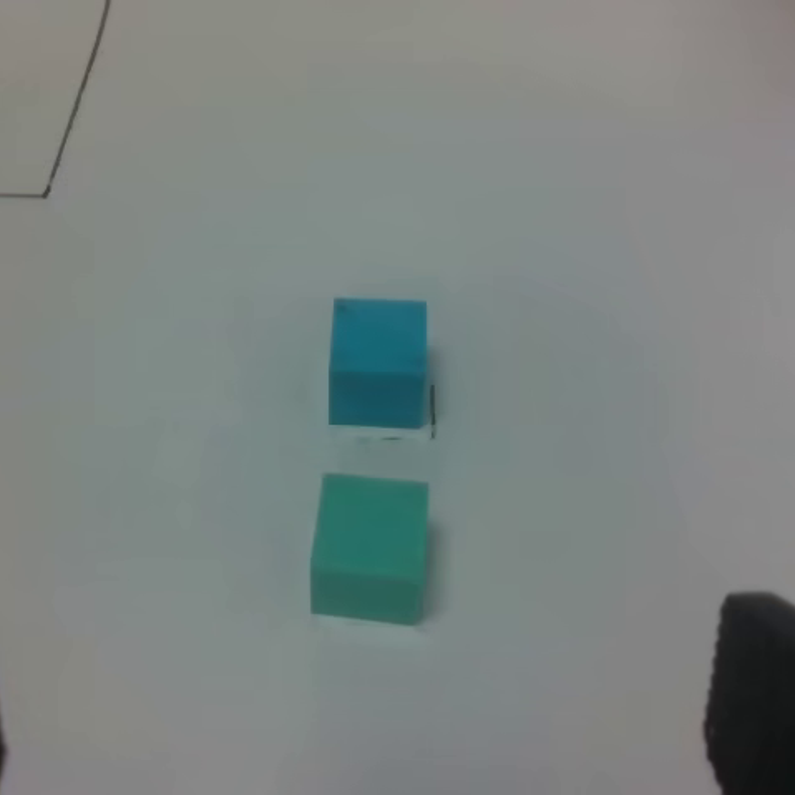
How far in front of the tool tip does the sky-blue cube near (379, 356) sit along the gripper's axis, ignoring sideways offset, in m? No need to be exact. 0.29 m from the fingertips.
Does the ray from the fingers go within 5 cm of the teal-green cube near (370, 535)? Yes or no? no
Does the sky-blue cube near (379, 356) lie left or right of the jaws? Confirmed: right.
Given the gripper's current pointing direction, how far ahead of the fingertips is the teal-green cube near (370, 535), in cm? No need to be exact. That'd be 22 cm.
